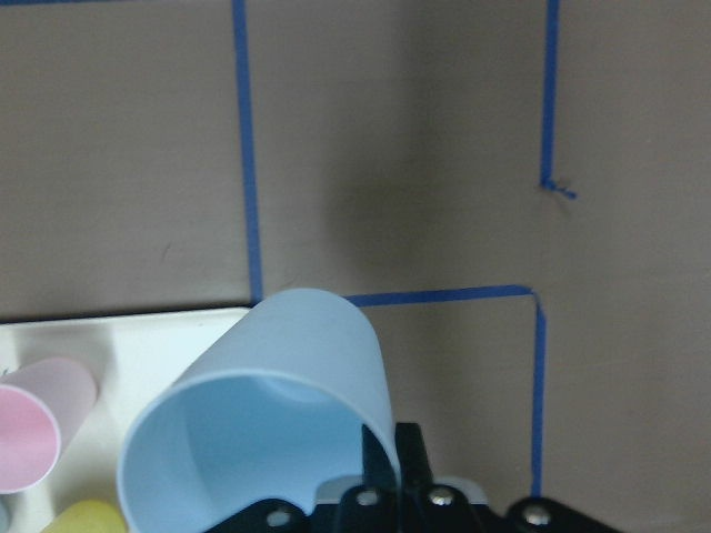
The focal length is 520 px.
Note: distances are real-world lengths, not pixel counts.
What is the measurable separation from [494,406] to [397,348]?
0.343ft

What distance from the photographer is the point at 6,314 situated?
0.411 metres

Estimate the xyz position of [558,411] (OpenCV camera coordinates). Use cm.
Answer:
(17.9, 12.8, 46.2)

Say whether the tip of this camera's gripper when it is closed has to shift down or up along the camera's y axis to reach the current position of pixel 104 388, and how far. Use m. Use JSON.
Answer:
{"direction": "down", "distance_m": 0.041}

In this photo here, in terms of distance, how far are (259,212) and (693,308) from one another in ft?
1.267

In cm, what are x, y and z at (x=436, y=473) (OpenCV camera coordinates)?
(7.0, 18.4, 46.3)

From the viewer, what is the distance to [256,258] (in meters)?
0.419

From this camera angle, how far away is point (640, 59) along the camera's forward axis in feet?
1.351

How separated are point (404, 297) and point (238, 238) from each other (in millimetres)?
145

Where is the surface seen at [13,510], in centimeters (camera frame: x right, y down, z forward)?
(-29.2, 20.5, 43.3)

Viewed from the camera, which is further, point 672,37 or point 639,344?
point 639,344

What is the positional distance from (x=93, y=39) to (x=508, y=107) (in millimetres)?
320

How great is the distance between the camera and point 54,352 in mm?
417

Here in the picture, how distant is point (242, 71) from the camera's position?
393 mm

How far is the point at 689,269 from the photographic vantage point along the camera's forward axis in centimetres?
44.7

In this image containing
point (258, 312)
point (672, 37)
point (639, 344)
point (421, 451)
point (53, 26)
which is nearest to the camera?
point (421, 451)

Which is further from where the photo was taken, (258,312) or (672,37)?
(672,37)

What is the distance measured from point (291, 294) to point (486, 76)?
0.949ft

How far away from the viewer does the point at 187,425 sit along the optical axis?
0.577ft

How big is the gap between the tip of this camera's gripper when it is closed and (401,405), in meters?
0.297

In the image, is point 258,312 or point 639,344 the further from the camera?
point 639,344

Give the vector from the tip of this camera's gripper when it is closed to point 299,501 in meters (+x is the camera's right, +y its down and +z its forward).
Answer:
(-0.032, 0.021, 0.014)

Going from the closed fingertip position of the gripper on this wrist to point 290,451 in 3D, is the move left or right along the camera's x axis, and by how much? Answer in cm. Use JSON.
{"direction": "left", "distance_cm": 3.8}

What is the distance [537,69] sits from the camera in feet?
1.337

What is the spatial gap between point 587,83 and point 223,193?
0.303m

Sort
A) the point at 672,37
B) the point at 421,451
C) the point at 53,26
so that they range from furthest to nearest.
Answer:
the point at 672,37
the point at 53,26
the point at 421,451

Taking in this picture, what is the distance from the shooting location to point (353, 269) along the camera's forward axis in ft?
1.398
